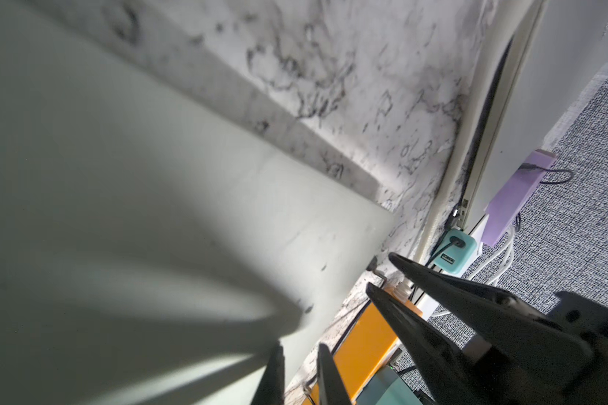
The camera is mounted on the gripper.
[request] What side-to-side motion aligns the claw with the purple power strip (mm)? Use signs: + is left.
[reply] -277
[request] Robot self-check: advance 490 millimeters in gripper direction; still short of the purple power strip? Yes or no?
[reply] No
